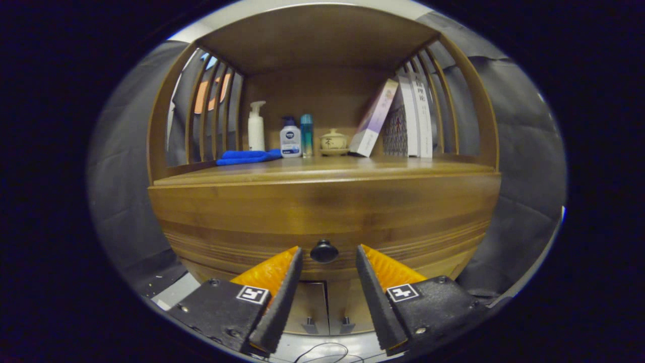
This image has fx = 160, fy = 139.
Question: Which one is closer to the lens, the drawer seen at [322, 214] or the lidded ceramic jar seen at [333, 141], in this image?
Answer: The drawer is nearer the lens.

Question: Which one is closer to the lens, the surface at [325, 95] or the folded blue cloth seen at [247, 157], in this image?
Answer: The folded blue cloth seen at [247, 157] is nearer the lens.

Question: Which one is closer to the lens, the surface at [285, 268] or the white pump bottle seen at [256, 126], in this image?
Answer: The surface at [285, 268] is nearer the lens.

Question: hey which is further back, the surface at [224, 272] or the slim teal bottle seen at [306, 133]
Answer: I'd go with the slim teal bottle seen at [306, 133].

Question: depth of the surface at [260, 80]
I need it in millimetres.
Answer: That's 426 millimetres.

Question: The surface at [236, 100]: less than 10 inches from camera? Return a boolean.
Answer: False

